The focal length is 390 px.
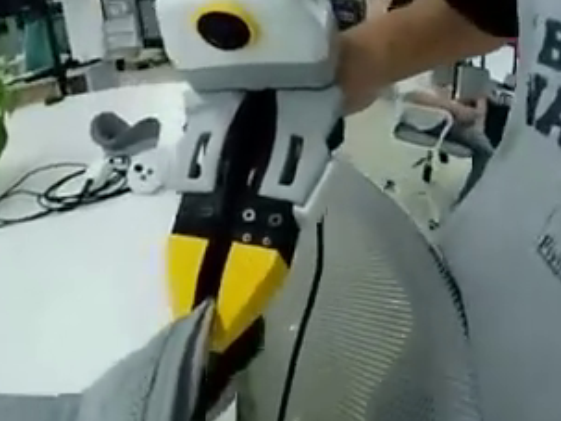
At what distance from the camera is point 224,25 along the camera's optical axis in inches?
6.08

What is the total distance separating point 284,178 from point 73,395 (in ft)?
0.882

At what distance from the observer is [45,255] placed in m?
0.470

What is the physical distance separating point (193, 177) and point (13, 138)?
115.7 cm

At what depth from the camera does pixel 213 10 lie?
0.489ft

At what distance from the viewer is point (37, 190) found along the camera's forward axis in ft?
2.160

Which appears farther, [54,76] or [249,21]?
[54,76]

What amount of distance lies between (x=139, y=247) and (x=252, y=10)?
0.416 meters

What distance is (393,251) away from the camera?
283mm

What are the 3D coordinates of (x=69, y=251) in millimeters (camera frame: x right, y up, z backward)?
(-287, -48, -481)

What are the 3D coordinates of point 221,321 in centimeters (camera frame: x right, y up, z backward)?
(-2.4, -4.5, -15.5)

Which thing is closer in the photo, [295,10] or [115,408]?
[115,408]

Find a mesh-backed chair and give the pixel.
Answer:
(380, 397)

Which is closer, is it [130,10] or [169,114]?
[169,114]

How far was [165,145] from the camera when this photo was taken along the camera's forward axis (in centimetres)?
86.9

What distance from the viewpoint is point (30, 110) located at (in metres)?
1.394

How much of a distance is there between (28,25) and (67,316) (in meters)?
1.748

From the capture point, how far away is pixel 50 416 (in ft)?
0.834
